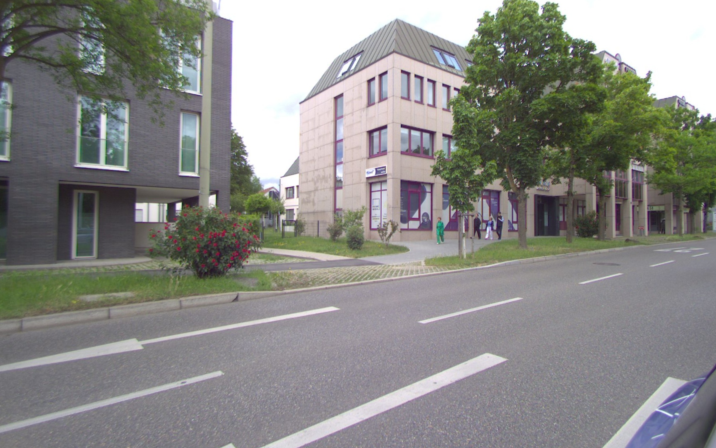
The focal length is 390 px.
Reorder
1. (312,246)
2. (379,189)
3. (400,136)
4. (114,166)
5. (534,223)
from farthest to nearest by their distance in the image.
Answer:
(534,223)
(400,136)
(379,189)
(312,246)
(114,166)

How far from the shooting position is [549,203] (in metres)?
34.7

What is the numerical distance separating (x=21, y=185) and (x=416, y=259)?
563 inches

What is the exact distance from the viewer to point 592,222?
29020 millimetres

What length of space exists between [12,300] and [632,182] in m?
43.3

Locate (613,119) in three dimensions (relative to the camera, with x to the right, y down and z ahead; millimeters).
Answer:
(12680, -4993, 19550)

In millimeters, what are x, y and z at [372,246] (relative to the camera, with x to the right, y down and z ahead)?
(742, 1087, 20095)

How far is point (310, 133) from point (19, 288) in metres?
26.3

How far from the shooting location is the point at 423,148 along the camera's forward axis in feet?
82.8

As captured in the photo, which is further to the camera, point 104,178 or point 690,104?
point 690,104

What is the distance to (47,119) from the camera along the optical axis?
13732 millimetres

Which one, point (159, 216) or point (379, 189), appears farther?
point (159, 216)

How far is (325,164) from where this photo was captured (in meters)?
29.7

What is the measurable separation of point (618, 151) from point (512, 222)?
28.8 ft

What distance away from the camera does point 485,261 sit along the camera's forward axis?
44.1ft

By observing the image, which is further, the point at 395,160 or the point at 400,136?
the point at 400,136

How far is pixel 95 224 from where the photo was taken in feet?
52.5

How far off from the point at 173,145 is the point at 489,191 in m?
22.1

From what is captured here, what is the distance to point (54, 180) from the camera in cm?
1387

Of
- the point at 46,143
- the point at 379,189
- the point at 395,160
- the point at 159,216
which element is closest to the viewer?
the point at 46,143

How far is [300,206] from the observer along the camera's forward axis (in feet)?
108

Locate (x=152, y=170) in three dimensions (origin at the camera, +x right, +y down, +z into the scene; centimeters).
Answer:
(-831, -210, 1575)

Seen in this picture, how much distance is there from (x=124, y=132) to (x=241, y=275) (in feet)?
33.5
